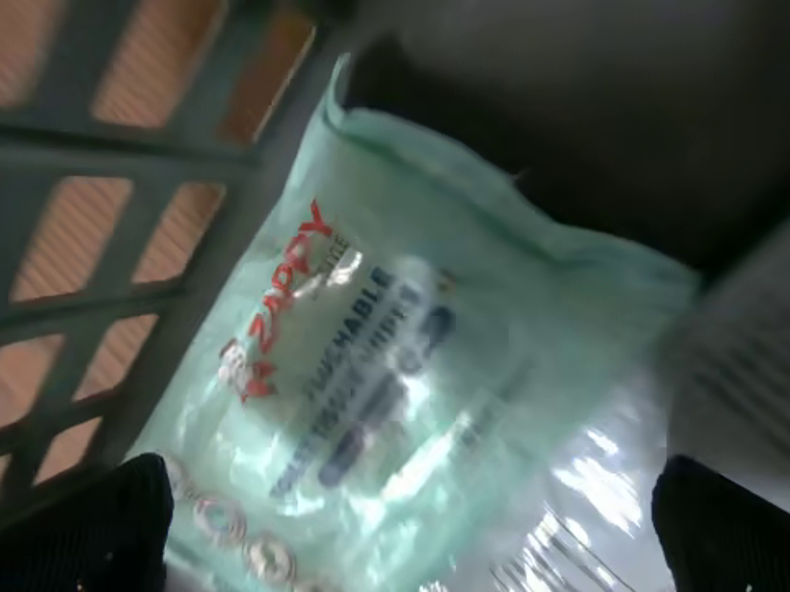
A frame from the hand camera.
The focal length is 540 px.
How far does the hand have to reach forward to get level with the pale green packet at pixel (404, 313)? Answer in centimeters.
1.9
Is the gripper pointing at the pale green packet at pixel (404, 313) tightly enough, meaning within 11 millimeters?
no
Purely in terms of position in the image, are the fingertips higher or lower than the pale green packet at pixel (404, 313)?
lower
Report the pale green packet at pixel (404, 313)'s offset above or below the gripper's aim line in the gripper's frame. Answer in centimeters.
up: 2.5
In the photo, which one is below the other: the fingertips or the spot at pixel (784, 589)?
the spot at pixel (784, 589)
